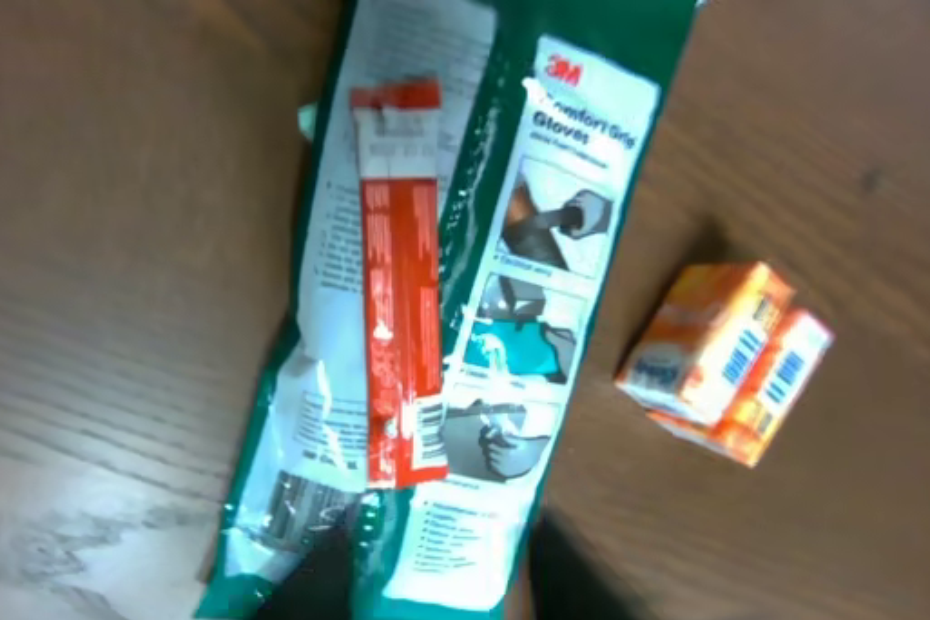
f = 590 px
If the hand keeps moving straight where it points, how far until the fingertips are level with the red strip at pixel x=401, y=310? (in meters) 0.130
Give the horizontal offset in the image from the fingertips to the red strip at pixel x=401, y=310. (in meters) left: 0.012
